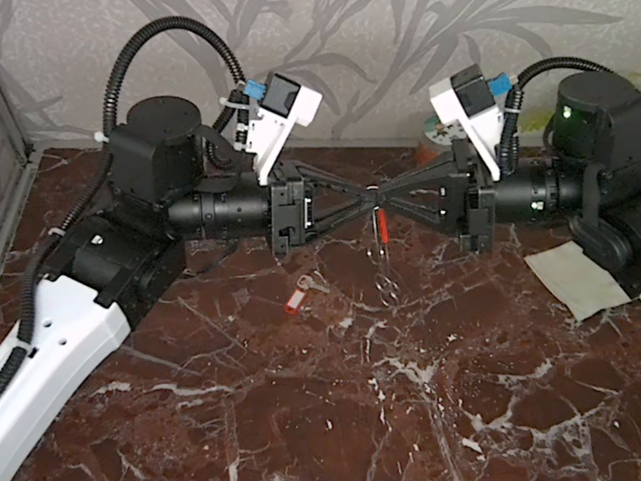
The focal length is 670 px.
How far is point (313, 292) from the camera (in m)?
1.035
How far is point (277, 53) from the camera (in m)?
1.140
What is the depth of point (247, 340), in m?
0.982
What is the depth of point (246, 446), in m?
0.887
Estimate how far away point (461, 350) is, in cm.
97.8
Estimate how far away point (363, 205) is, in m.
0.599
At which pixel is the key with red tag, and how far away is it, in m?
(305, 284), 1.050 m
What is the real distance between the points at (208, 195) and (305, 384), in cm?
46.7
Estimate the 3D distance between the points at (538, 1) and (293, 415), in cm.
74.2
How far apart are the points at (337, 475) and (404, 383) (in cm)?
16.1
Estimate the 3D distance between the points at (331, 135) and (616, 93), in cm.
78.2
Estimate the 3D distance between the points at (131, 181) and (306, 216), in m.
0.155
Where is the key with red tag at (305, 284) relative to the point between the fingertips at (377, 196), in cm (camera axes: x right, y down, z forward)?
-7.1, 13.4, 43.7
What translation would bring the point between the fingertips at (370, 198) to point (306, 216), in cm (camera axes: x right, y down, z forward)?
-5.8, 1.6, -2.4
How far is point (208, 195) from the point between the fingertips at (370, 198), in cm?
14.9
